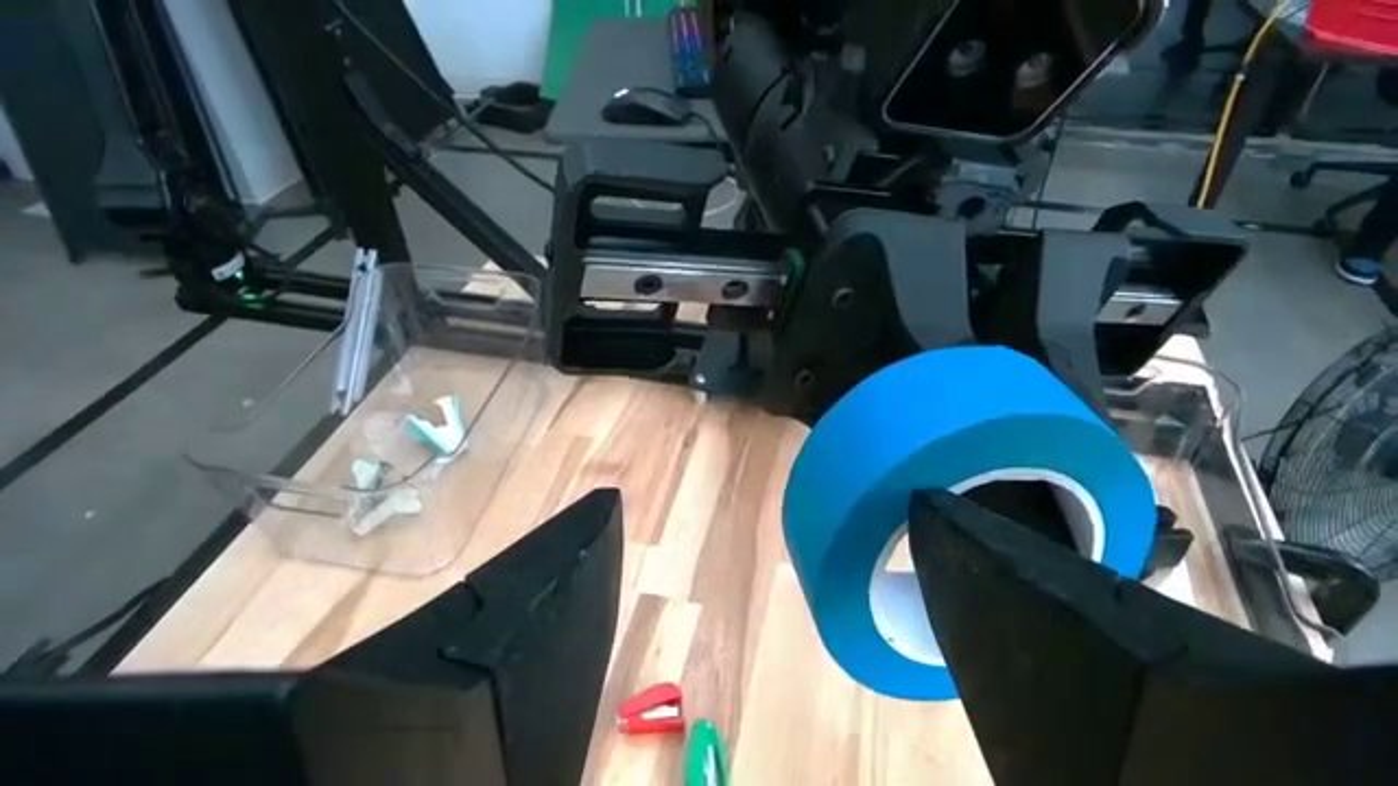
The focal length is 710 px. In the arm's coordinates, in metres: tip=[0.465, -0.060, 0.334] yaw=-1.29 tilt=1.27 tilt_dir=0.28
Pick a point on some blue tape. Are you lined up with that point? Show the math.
Blue tape: pixel (960, 457)
Spot straight below the gripper: (775, 562)
Error right in the picture ≈ 0.027 m
Error up in the picture ≈ 0.005 m
Picture right, in the arm's axes = (cos(yaw), sin(yaw)) = (cos(-1.29), sin(-1.29)) = (0.277, -0.961)
Picture up, in the arm's axes = (-sin(yaw), cos(yaw)) = (0.961, 0.277)
Move = error right * picture right + error up * picture up = 0.027 * (0.277, -0.961) + 0.005 * (0.961, 0.277) = (0.012, -0.025) m
Target = tip + move = (0.465, -0.060) + (0.012, -0.025) = (0.477, -0.085) m
Length of the move = sqrt(0.012^2 + (-0.025)^2) = 0.028 m
Lined up (within 0.02 m)? 0.028 >= 0.02, so no
